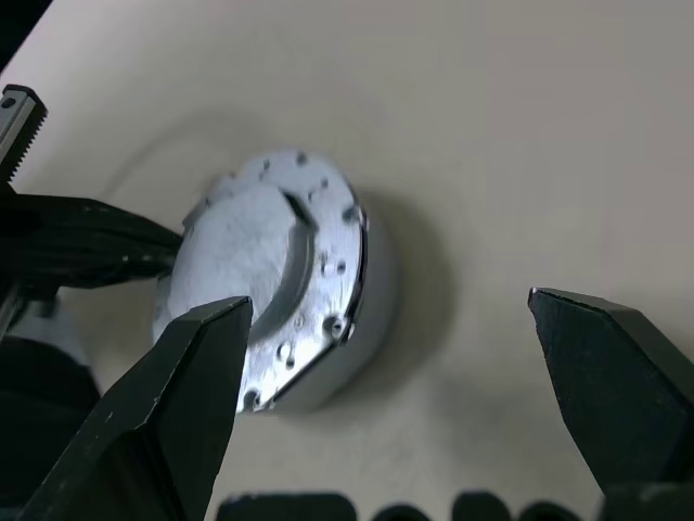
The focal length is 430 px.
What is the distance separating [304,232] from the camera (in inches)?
5.43

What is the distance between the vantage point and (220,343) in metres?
0.080

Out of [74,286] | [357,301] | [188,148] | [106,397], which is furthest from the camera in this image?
[188,148]

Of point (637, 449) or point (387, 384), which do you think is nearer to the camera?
point (637, 449)

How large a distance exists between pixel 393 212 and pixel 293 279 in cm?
5.7

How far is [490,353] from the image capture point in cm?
13.2

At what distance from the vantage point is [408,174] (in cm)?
17.6

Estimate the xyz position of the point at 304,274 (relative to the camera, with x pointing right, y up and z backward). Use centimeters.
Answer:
(-1.2, -0.4, -13.6)

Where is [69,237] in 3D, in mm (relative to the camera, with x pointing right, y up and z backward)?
(-103, 9, -162)

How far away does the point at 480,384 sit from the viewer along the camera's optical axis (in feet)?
0.425

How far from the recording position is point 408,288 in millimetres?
155

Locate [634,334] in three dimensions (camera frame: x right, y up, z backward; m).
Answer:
(0.048, -0.012, -0.070)

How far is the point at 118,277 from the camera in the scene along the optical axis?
0.563 ft

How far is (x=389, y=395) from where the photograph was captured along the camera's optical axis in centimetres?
14.4

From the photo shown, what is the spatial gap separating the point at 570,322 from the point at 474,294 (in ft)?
0.190

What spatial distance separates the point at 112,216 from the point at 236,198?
0.173 ft

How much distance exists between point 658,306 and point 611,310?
58 millimetres

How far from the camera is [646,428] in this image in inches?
2.55

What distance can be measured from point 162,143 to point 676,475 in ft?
0.924

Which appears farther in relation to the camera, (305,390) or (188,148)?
(188,148)

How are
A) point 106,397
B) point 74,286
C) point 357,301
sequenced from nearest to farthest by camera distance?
1. point 106,397
2. point 357,301
3. point 74,286

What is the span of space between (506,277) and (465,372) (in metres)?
0.034
